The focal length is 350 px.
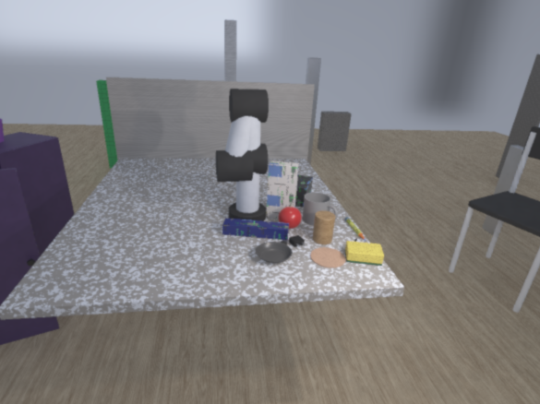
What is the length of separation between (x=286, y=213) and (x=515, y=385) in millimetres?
1219

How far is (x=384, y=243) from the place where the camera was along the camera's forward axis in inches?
93.83

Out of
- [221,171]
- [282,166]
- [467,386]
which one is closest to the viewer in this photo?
[221,171]

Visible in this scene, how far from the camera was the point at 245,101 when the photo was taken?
976 millimetres

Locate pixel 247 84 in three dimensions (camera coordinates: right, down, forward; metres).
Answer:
(-0.100, -0.535, 1.595)

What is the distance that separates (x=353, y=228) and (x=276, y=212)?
248 mm

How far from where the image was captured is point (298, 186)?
1.222 meters

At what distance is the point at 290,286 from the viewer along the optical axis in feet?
2.720

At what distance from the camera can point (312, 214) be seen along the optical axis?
1.103 metres

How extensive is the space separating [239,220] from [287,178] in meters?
0.199

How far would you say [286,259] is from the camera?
0.895 meters

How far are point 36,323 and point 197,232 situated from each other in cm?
99.8

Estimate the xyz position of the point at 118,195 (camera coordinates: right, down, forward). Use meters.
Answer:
(-0.547, -0.025, 1.263)

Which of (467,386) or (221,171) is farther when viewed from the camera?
(467,386)

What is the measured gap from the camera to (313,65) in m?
2.444

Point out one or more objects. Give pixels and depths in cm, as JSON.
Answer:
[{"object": "sponge", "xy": [364, 253], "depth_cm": 91.8}, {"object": "box", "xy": [281, 187], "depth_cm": 110.0}, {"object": "cylinder", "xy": [323, 227], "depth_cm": 98.7}]

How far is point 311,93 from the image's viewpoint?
1653 mm

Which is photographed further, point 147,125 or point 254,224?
point 147,125
